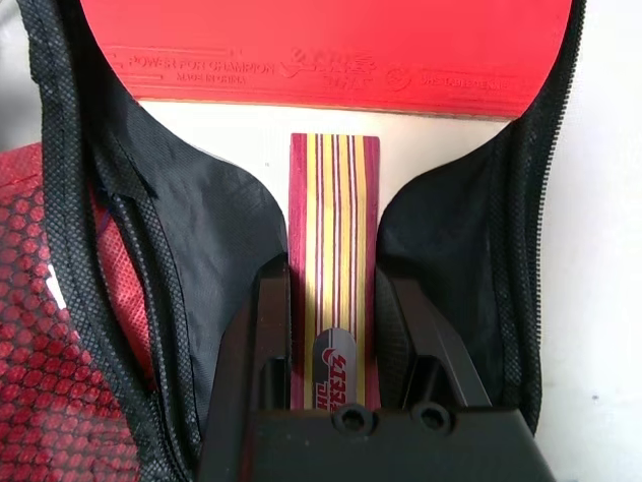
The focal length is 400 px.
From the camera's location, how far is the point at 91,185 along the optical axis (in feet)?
0.409

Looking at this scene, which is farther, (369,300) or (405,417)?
(369,300)

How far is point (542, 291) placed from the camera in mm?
128

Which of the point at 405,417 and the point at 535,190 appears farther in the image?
the point at 535,190

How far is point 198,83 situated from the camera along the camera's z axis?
0.118 m

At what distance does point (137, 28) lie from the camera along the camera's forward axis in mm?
112

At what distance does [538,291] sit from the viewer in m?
0.128

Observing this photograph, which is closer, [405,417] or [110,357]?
[405,417]

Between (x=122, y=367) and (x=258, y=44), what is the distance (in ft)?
0.349

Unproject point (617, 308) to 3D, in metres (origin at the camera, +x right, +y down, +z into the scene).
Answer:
(0.094, 0.022, 0.127)

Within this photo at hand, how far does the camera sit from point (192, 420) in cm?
12.8

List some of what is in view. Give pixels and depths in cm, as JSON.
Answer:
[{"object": "ping-pong paddle", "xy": [333, 292], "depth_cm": 12.2}]

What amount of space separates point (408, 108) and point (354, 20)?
0.098ft

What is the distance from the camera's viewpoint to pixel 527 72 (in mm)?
123

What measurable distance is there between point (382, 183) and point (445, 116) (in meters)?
0.029

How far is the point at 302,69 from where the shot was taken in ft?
0.387

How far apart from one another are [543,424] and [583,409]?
13mm

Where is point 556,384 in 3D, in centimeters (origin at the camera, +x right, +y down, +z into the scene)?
(7.7, 4.7, 13.0)
